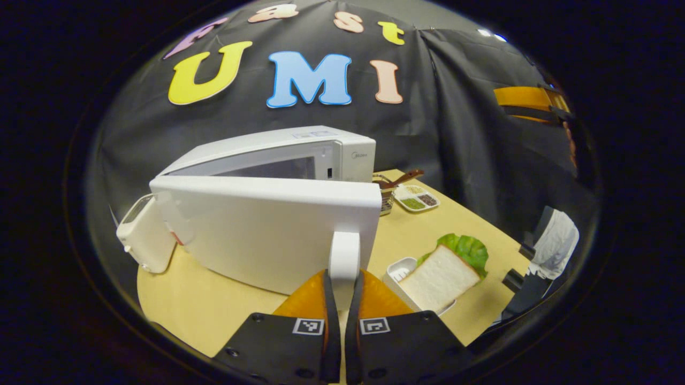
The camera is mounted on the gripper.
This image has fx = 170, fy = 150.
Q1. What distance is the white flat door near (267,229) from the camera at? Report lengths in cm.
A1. In camera coordinates, the white flat door near (267,229) has a depth of 15.0 cm.

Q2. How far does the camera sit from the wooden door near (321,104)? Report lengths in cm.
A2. I don't see a wooden door.

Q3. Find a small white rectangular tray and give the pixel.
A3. (398,267)

